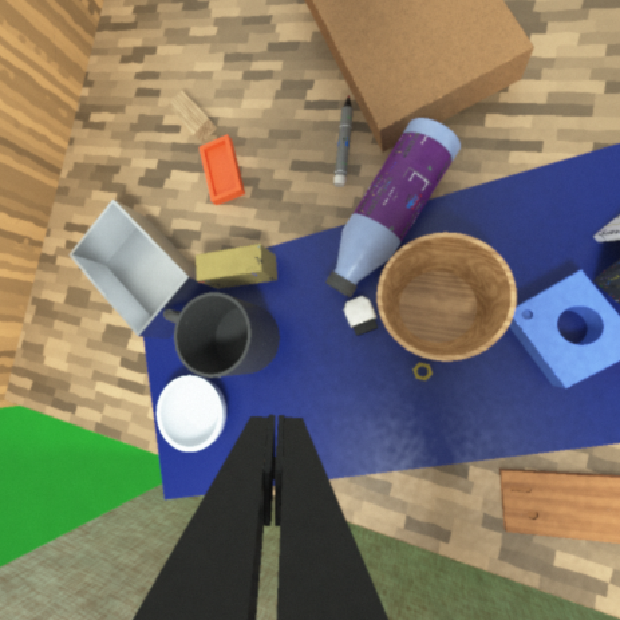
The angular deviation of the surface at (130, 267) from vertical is 90°.
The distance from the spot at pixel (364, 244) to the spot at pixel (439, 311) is 4.1 inches.
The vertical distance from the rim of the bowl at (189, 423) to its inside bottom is 1.2 inches.
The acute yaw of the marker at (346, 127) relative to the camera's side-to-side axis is 84°.
